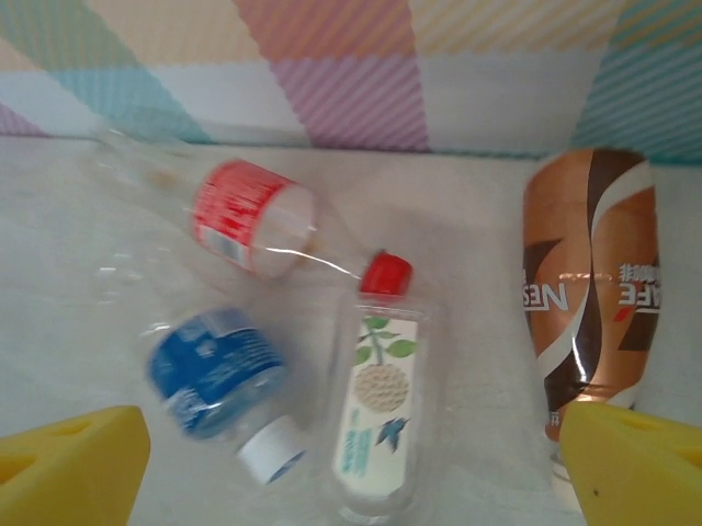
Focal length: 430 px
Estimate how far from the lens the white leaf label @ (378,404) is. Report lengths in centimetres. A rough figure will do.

I'd estimate 19 centimetres.

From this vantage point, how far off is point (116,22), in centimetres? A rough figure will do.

It's 24 centimetres away.

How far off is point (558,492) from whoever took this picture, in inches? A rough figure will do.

Depth: 8 inches.

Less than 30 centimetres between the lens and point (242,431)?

yes

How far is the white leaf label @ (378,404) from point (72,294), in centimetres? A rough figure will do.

About 27 centimetres, straight-line.

